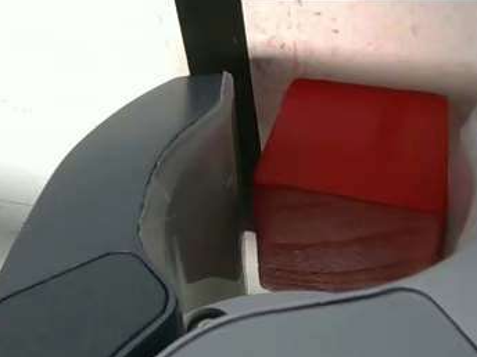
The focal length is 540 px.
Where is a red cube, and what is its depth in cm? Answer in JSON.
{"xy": [350, 183], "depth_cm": 11.2}
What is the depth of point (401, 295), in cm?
6.1
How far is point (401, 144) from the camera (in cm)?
12.2
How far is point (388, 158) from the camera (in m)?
0.12
